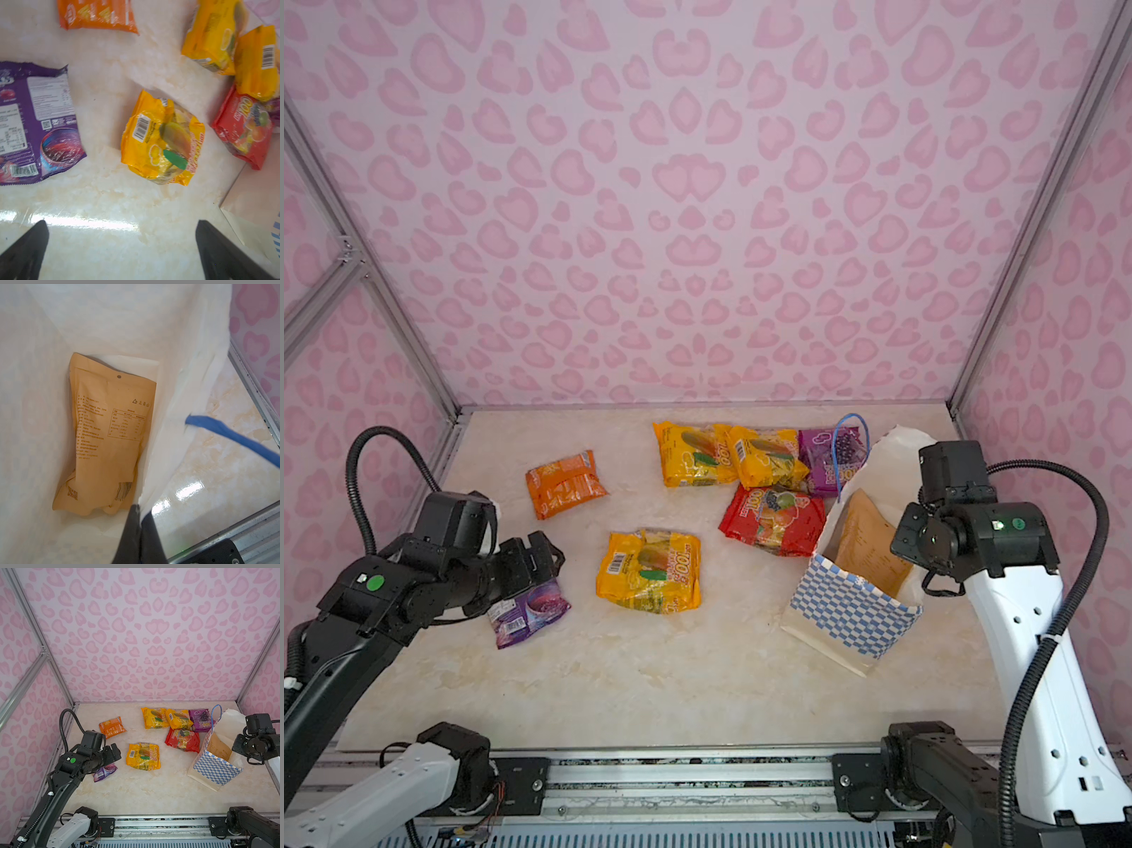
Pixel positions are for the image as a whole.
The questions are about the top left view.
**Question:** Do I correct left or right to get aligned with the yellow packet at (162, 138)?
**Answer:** right

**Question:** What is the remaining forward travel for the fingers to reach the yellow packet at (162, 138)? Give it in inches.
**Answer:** 7.5

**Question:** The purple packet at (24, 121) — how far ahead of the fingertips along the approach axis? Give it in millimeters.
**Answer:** 148

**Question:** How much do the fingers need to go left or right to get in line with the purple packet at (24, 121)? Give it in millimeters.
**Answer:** 133 to the left

